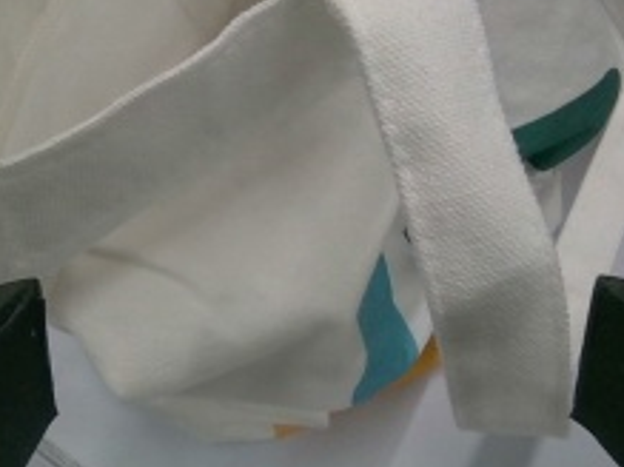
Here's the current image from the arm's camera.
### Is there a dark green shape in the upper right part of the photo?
Yes, there is

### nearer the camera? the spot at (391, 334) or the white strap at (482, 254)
white strap at (482, 254)

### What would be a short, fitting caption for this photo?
White fabric bag between gripper fingers

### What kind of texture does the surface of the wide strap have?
A woven, canvas-like texture

